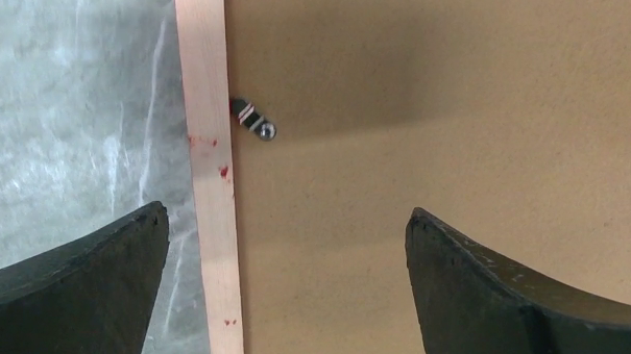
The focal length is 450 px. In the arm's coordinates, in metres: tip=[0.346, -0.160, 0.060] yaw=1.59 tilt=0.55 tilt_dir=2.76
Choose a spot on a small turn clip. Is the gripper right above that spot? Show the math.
Small turn clip: pixel (253, 120)
Going straight down, the gripper lands at: (269, 169)
Error right in the picture: about -0.006 m
Error up in the picture: about 0.021 m
Picture right, in the arm's axes = (cos(yaw), sin(yaw)) = (cos(1.59), sin(1.59)) = (-0.019, 1.000)
Picture up, in the arm's axes = (-sin(yaw), cos(yaw)) = (-1.000, -0.019)
Move = error right * picture right + error up * picture up = -0.006 * (-0.019, 1.000) + 0.021 * (-1.000, -0.019) = (-0.021, -0.006) m
New position = tip + move = (0.346, -0.160) + (-0.021, -0.006) = (0.325, -0.166) m
Length of the move = sqrt((-0.021)^2 + (-0.006)^2) = 0.022 m
Lined up (within 0.02 m)? 0.022 >= 0.02, so no
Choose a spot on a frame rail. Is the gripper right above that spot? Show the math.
Frame rail: pixel (208, 169)
Going straight down, the gripper lands at: (269, 169)
Error right in the picture: about -0.024 m
Error up in the picture: about 0.005 m
Picture right, in the arm's axes = (cos(yaw), sin(yaw)) = (cos(1.59), sin(1.59)) = (-0.019, 1.000)
Picture up, in the arm's axes = (-sin(yaw), cos(yaw)) = (-1.000, -0.019)
Move = error right * picture right + error up * picture up = -0.024 * (-0.019, 1.000) + 0.005 * (-1.000, -0.019) = (-0.005, -0.024) m
New position = tip + move = (0.346, -0.160) + (-0.005, -0.024) = (0.341, -0.184) m
Length of the move = sqrt((-0.005)^2 + (-0.024)^2) = 0.025 m
Lined up (within 0.02 m)? 0.025 >= 0.02, so no
